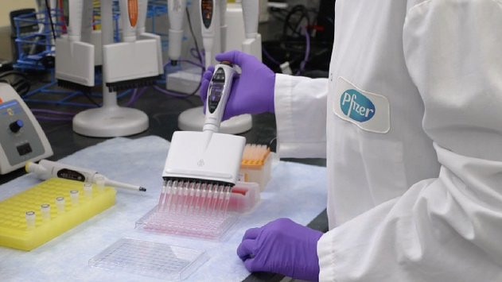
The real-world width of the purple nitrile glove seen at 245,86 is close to 0.11m.
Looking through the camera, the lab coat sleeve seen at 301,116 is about 1.73m away.
